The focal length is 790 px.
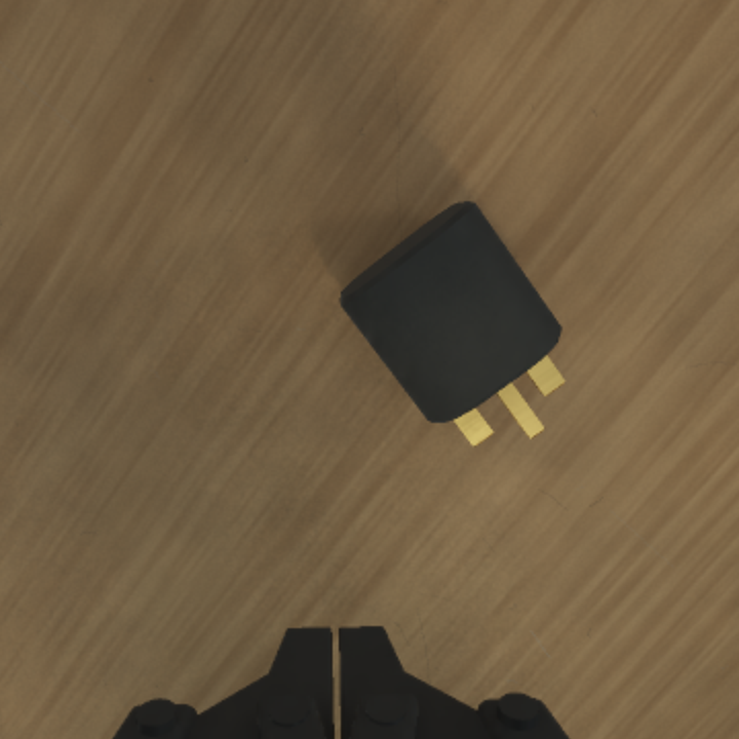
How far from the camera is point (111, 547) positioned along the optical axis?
0.22m

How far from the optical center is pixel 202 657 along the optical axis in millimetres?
226

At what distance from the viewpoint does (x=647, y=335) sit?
0.705ft

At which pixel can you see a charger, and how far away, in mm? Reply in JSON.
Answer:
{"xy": [456, 321], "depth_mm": 172}

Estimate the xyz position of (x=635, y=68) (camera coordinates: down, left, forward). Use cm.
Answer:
(-7.3, -6.4, 20.3)

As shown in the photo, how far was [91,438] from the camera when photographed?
0.698ft

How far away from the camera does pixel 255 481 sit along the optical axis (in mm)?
217

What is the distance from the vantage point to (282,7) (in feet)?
0.64

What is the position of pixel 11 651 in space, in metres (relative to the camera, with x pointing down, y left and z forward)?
(0.084, 0.106, 0.223)

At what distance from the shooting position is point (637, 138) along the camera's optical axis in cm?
20.6

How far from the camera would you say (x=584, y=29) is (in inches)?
7.91

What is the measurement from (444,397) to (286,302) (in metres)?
0.06
